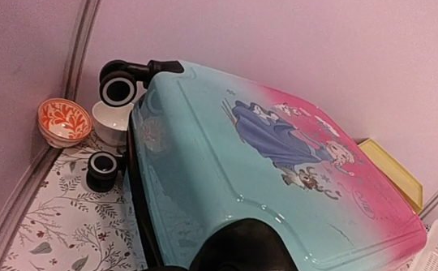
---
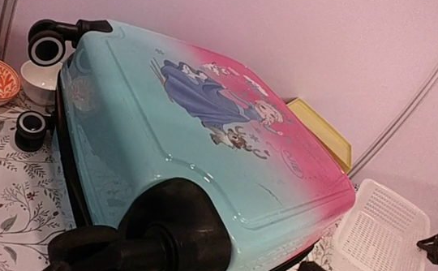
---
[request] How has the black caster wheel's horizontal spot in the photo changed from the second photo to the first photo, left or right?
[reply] right
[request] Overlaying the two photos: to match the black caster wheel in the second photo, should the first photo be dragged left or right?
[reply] left
